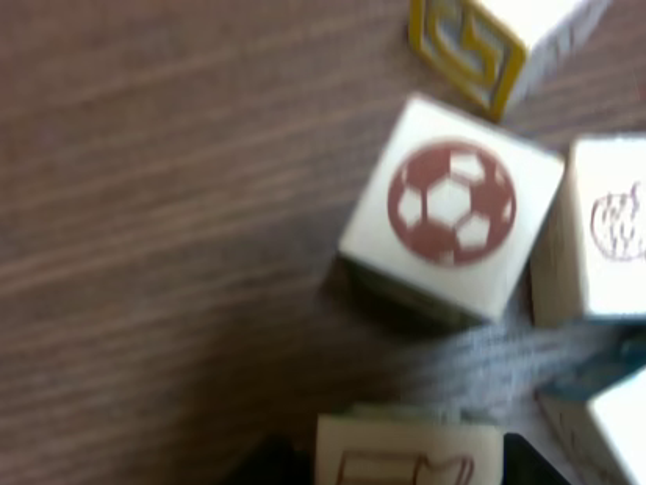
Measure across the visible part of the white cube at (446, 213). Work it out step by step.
Real size: about 2.9 cm
Endpoints: (371, 178), (530, 253)
Apparent size = sqrt((530 - 371)^2 + (253 - 178)^2) = 176 px
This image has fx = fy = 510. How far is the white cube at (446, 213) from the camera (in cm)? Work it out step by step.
Distance = focal length * real size / apparent size = 510 * 2.9 / 176 = 8.4 cm
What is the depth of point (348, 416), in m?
0.079
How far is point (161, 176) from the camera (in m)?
0.118
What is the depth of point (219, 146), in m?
0.119
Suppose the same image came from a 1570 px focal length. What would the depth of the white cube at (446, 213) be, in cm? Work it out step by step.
Distance = focal length * real size / apparent size = 1570 * 2.9 / 176 = 25.9 cm
